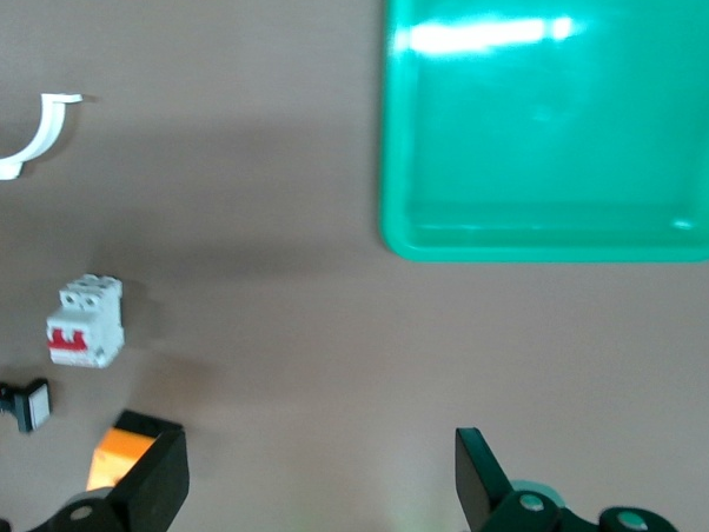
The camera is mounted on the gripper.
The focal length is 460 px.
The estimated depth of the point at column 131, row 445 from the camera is 46.9 cm.
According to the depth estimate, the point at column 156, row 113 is 39.3 cm from the camera.
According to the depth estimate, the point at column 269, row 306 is 46.4 cm from the camera.
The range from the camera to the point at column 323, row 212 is 42.9 cm.
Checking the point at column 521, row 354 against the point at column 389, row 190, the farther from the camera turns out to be the point at column 521, row 354.
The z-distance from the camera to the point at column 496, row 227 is 43.9 cm.
